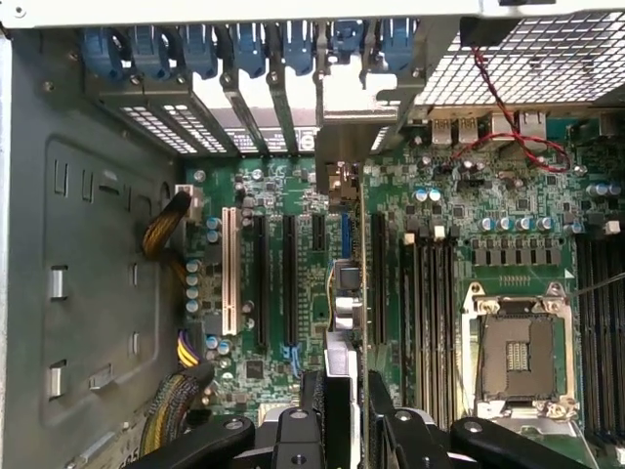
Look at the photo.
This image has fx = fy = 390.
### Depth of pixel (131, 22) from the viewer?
0.126 m

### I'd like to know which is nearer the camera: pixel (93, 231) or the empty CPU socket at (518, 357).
pixel (93, 231)

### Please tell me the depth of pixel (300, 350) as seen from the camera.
0.265 m

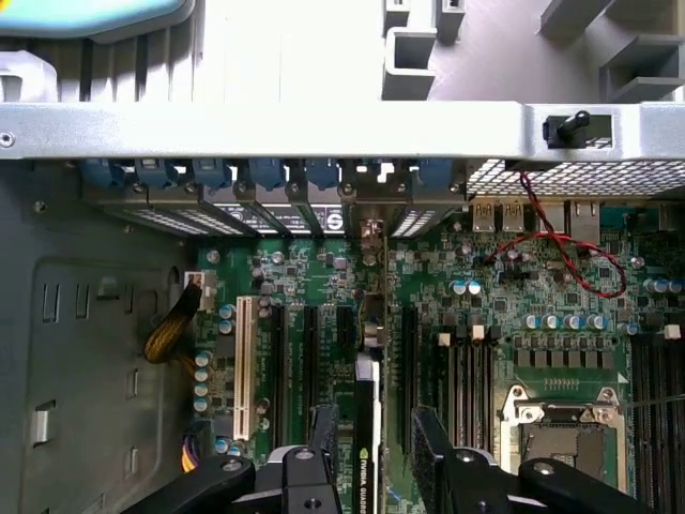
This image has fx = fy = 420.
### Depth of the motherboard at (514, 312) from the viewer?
0.266 m

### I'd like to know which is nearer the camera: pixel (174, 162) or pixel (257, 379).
pixel (174, 162)

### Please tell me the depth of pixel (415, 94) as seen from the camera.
0.273 m

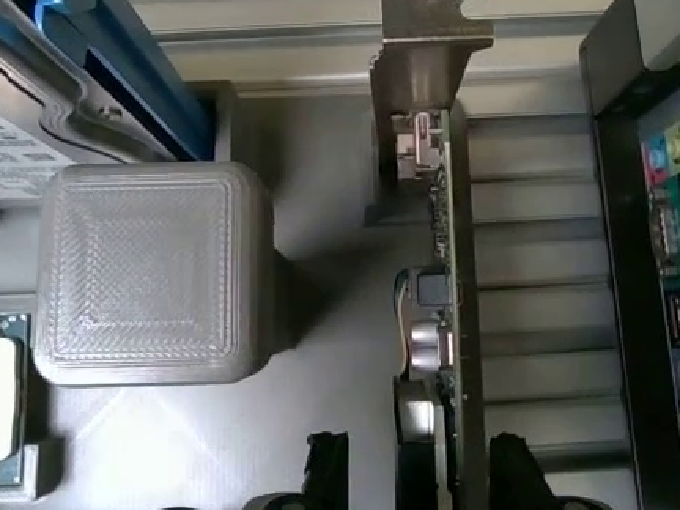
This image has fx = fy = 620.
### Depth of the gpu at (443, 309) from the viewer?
0.146 m

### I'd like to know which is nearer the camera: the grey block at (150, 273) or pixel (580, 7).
the grey block at (150, 273)

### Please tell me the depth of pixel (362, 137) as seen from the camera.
0.224 m

